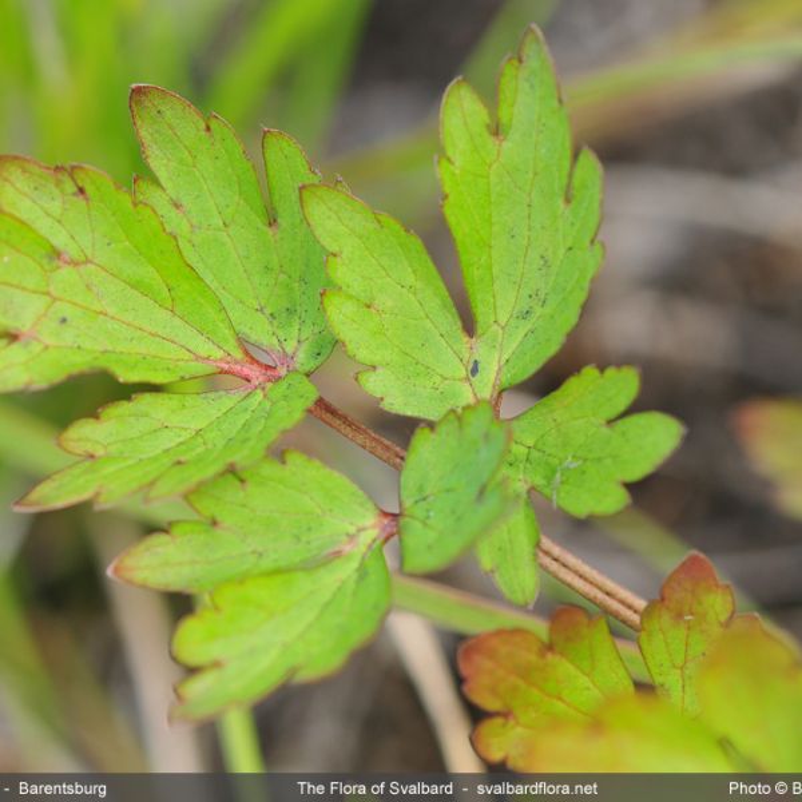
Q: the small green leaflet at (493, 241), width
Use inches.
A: In reality, the small green leaflet at (493, 241) is 0.8 in wide.
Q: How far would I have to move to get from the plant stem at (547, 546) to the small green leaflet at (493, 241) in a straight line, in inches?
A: The distance separating the plant stem at (547, 546) and the small green leaflet at (493, 241) is roughly 0.9 in.
